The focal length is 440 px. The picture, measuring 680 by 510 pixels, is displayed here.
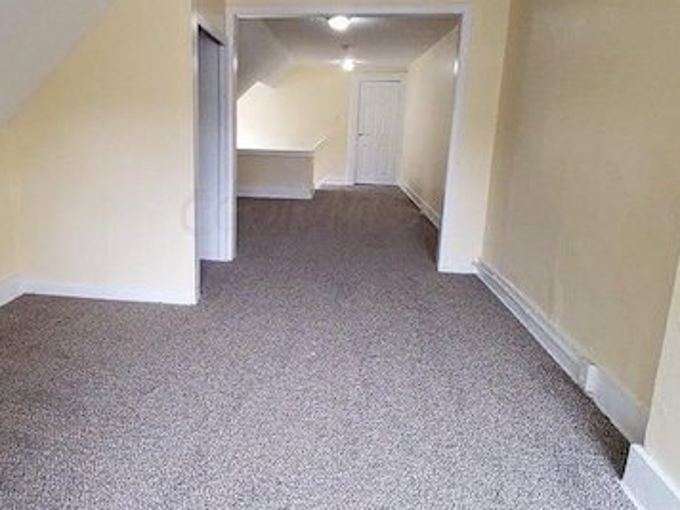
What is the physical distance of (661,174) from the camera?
161 cm

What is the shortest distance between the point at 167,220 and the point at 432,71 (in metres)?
4.65

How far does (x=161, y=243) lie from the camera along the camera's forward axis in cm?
259

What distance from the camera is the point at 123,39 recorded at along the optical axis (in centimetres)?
227

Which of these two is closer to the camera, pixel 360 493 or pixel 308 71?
pixel 360 493

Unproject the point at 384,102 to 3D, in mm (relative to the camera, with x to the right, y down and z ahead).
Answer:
(795, -2997, 8312)

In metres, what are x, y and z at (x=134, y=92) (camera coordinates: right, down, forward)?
(-1.21, -0.95, 2.36)

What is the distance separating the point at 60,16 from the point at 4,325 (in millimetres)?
1648

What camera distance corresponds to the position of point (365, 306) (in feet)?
9.26

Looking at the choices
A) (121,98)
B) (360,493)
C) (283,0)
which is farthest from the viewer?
(283,0)

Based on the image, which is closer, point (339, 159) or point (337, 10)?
point (337, 10)

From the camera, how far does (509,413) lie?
1.87 m

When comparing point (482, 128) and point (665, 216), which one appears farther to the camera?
point (482, 128)

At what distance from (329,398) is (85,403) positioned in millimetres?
955

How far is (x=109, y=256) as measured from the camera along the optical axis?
2.63 meters

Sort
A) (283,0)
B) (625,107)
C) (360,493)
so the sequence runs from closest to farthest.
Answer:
(360,493)
(625,107)
(283,0)

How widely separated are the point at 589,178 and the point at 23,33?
8.92ft

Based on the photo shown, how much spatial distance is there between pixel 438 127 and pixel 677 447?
4.65 m

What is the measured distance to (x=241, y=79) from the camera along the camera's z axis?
5.92 m

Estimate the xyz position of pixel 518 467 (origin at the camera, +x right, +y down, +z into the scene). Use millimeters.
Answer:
(563, 674, 1587)

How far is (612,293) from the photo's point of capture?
1.90 metres

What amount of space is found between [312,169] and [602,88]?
5.00 metres

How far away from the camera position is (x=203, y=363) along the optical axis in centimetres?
204
